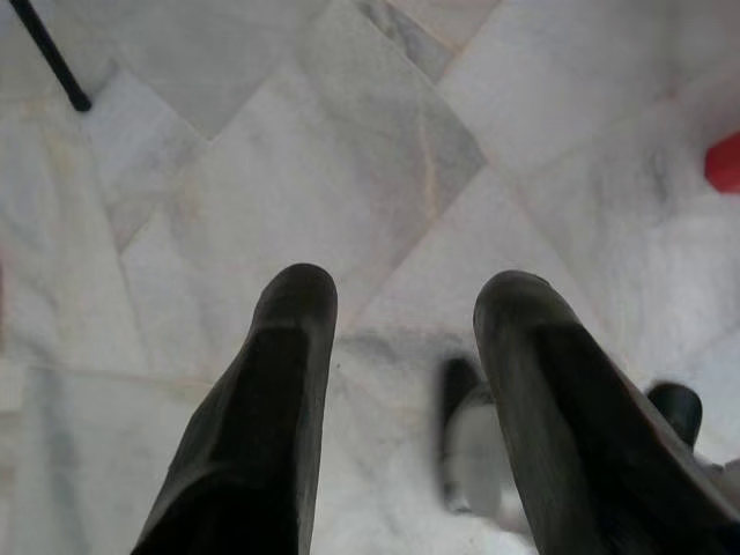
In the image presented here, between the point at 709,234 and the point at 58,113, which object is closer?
the point at 709,234

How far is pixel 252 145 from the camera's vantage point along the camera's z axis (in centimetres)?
67.5

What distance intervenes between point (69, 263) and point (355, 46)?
52.7 centimetres

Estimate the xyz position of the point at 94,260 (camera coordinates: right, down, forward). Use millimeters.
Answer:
(-417, -21, 691)

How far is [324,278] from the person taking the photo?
99 mm

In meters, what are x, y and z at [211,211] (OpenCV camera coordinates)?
(-0.238, -0.093, 0.678)

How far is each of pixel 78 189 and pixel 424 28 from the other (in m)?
0.560

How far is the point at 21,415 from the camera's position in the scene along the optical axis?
2.276ft

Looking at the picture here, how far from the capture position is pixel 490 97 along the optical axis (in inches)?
25.43

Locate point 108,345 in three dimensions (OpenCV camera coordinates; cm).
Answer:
(-39.3, 10.3, 68.6)

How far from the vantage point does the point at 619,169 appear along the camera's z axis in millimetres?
629

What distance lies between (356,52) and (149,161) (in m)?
0.341

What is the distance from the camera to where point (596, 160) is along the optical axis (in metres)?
0.631

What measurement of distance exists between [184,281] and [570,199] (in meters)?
0.554

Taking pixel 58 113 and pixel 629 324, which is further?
pixel 58 113

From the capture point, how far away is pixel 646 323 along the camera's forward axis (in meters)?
0.624

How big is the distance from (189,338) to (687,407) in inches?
26.64

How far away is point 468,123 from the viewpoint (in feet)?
2.122

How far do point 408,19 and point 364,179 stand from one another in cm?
23.7

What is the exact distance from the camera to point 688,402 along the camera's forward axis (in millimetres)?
597
